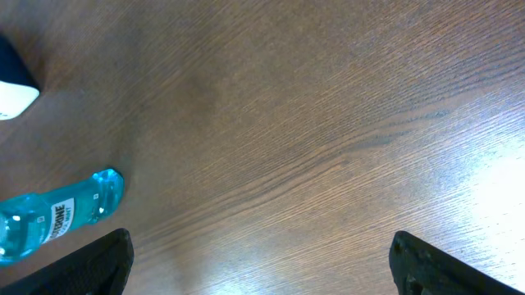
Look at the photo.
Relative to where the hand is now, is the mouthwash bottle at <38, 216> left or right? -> left
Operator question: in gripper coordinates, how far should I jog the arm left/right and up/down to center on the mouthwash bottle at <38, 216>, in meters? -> left 0.221 m, down 0.101 m
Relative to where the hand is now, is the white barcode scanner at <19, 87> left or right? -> left
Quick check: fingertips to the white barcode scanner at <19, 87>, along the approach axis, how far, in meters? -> 0.269 m
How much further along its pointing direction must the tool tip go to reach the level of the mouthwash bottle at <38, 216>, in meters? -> 0.136 m
